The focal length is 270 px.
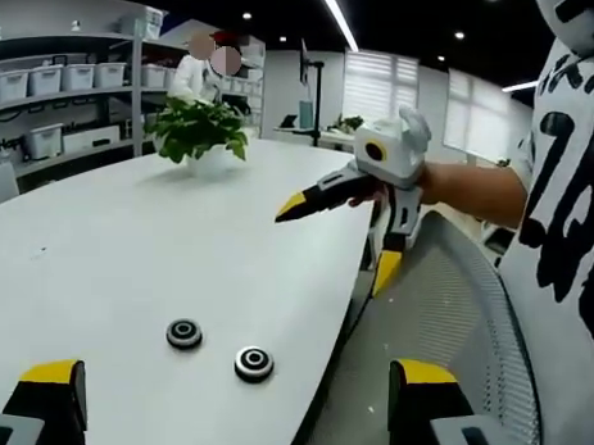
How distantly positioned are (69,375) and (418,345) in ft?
0.901

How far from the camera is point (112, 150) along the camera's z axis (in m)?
2.299

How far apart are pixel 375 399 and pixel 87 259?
20.46 inches

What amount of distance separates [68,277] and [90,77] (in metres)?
2.144

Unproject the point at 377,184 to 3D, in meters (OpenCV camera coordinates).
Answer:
(0.100, -0.047, 0.323)

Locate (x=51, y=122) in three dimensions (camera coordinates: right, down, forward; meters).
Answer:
(-2.212, -1.018, 1.630)

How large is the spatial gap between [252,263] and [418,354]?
1.086ft

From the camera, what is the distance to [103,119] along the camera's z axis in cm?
217.5

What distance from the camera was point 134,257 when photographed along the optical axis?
17.14 inches

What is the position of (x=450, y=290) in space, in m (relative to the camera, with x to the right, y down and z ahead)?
(0.160, 0.065, 0.240)

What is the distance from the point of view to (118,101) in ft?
7.323

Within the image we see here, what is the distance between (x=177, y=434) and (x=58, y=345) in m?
0.204

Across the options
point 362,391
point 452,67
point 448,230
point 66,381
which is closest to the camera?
point 66,381

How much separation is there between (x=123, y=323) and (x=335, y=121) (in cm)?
577.8

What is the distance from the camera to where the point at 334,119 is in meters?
5.483

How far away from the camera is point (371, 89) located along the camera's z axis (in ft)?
16.437

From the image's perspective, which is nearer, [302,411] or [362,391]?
[302,411]

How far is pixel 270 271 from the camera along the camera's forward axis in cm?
46.4

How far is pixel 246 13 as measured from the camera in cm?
327.5

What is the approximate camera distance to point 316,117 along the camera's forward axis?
7.340ft

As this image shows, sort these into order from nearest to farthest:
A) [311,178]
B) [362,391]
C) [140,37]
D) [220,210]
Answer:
[362,391]
[220,210]
[311,178]
[140,37]

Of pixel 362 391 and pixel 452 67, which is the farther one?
pixel 452 67
